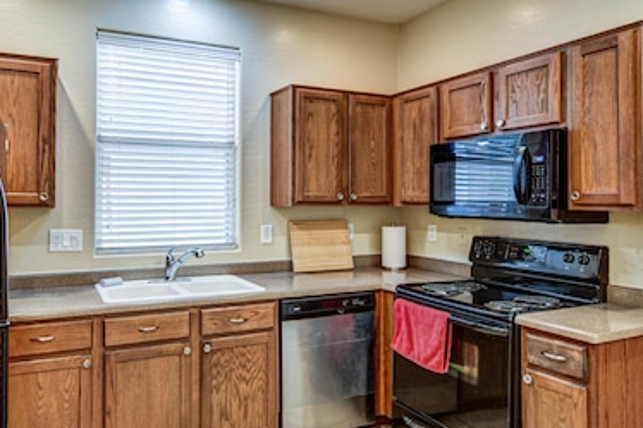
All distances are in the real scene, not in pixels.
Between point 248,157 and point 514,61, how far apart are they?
5.53 ft

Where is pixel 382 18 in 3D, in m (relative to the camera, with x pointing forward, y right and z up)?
(3.88, 0.44, 1.47)

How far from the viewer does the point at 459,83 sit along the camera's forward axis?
316cm

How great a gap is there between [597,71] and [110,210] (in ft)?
8.63

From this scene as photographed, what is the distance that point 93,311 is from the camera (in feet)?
7.66

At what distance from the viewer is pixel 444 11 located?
3.63m

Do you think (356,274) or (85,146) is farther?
(356,274)

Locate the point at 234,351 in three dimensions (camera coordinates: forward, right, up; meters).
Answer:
(2.71, -0.47, -0.72)

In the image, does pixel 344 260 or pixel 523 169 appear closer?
pixel 523 169

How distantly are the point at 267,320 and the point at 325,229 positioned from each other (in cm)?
105

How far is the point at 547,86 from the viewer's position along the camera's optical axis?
104 inches

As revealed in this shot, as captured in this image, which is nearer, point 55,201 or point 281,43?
point 55,201

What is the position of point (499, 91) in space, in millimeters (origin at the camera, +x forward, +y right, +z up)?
(2920, 964, 675)

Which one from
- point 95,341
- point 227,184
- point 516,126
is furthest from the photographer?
point 227,184

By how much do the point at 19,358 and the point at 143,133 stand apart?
57.7 inches

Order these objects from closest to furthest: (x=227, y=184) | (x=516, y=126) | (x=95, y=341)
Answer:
(x=95, y=341) < (x=516, y=126) < (x=227, y=184)

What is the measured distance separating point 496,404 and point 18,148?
2.63 m

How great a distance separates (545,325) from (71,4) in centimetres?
296

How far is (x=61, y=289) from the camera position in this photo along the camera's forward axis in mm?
2744

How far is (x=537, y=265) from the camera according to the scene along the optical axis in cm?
298

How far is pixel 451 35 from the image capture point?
358cm

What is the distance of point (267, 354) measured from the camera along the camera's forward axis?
2802 mm

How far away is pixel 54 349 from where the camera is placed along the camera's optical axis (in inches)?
88.9
